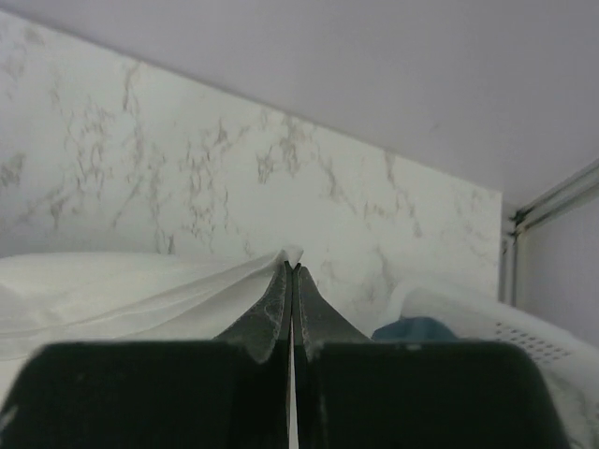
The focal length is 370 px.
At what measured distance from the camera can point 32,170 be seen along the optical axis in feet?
1.535

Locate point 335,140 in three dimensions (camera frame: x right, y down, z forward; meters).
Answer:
(0.059, -0.133, 0.575)

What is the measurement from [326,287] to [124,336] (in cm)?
24.8

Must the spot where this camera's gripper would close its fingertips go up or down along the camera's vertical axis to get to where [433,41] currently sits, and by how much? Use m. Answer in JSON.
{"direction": "up", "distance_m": 0.234}

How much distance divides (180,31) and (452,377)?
591 mm

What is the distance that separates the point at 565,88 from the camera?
42.0 centimetres

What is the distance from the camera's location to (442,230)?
0.539m

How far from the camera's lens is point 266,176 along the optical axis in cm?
52.6

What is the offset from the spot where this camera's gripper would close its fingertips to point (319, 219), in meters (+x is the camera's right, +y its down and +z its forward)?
(0.032, -0.029, 0.362)

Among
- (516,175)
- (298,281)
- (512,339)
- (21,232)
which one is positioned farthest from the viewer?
(516,175)

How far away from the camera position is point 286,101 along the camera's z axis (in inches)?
22.31

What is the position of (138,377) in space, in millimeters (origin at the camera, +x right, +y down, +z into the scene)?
(-14, 13, 32)

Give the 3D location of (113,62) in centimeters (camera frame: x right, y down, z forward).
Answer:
(-28.8, -25.5, 56.7)

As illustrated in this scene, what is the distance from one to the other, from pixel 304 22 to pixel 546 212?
0.458 m

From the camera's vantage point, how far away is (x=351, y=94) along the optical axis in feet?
1.701

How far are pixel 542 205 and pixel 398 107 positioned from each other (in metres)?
0.282

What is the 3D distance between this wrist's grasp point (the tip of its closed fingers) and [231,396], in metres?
0.115

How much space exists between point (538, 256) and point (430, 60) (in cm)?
34.7

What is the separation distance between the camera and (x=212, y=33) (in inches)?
19.73

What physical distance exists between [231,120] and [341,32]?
20.6 centimetres

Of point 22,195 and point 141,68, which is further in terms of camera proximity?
point 141,68

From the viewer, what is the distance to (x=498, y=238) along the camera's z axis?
0.552 metres

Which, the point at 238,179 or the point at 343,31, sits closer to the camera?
the point at 343,31

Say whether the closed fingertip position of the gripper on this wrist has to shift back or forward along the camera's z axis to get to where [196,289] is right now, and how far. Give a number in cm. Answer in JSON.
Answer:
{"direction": "forward", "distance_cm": 15.5}

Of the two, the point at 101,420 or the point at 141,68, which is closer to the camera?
the point at 101,420

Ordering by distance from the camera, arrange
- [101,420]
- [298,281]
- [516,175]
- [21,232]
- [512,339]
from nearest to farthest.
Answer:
[101,420], [298,281], [512,339], [21,232], [516,175]

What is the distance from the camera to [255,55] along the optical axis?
1.679 ft
